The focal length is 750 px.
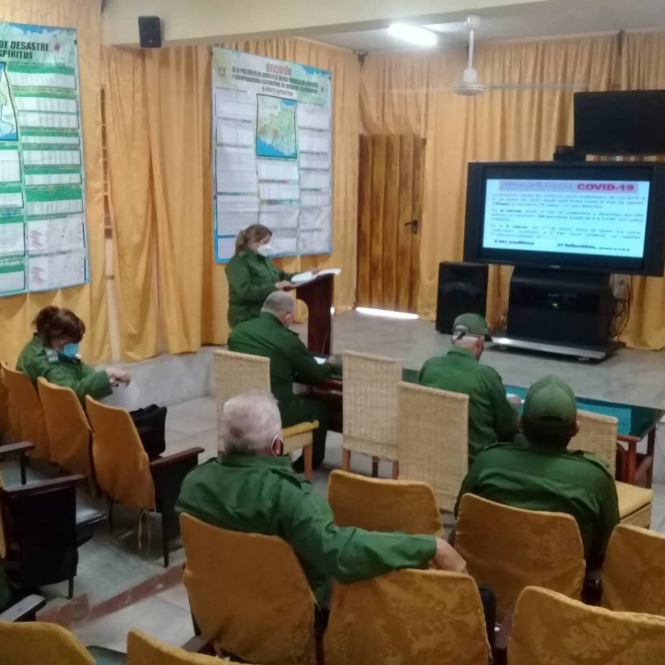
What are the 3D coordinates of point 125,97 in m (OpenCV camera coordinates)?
(-1.50, -1.71, 5.45)

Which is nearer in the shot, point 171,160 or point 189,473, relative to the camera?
point 189,473

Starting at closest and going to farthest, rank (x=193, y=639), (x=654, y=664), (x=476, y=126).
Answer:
(x=654, y=664), (x=193, y=639), (x=476, y=126)

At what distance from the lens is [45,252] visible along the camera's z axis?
5.07 metres

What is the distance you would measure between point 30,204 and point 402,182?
4415 mm

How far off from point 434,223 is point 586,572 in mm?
6086

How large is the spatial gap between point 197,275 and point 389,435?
2840 millimetres

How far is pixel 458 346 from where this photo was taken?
3537mm

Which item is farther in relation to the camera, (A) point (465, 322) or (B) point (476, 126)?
(B) point (476, 126)

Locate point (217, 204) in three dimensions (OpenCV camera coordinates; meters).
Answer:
(-0.97, -1.09, 6.37)

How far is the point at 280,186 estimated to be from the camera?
7078mm

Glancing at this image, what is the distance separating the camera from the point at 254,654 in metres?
2.05

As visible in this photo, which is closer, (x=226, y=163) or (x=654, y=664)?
(x=654, y=664)

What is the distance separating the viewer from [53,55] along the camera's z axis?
4.94 m

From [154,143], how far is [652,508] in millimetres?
4191

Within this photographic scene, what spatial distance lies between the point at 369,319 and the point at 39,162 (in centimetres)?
407

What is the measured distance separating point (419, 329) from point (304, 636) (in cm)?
576

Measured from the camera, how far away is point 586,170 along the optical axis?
21.0 ft

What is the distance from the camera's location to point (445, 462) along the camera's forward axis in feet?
11.3

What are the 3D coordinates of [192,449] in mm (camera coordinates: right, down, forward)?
(-614, 514, 3301)

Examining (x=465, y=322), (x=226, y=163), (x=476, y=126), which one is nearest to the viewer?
(x=465, y=322)

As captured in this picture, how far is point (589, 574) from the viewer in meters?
2.27

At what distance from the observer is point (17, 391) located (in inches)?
146
